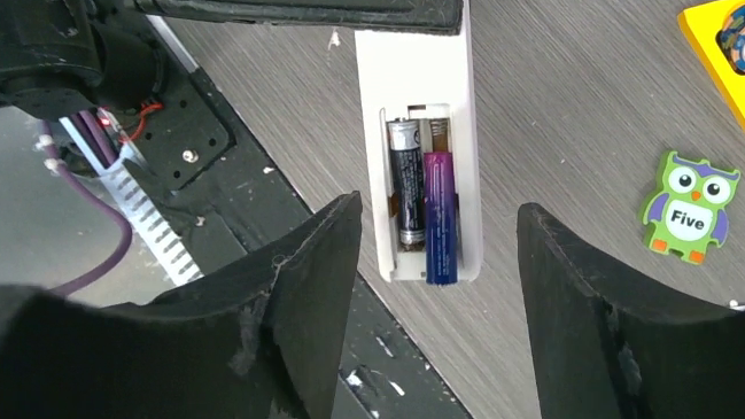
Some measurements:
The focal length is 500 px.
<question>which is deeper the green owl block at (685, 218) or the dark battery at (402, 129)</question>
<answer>the green owl block</answer>
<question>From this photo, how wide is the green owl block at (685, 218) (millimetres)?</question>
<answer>approximately 53 mm</answer>
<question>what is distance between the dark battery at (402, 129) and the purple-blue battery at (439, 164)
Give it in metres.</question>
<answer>approximately 0.017 m</answer>
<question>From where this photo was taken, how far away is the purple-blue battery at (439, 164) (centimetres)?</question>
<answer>approximately 15.9 cm</answer>
